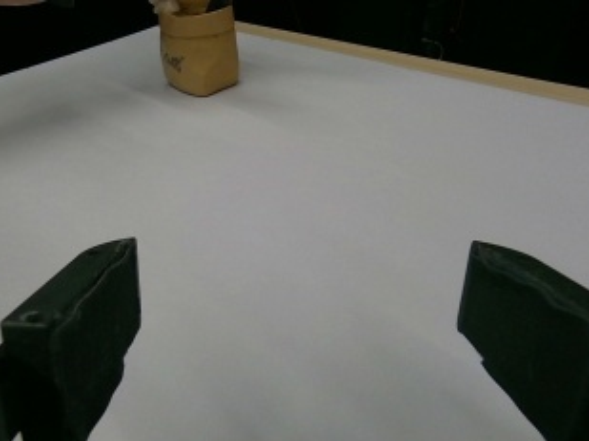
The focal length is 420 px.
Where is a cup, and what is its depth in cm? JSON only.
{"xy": [201, 58], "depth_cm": 39.8}
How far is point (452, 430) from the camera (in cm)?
15.9
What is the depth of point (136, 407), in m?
0.179
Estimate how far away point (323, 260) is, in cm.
23.5
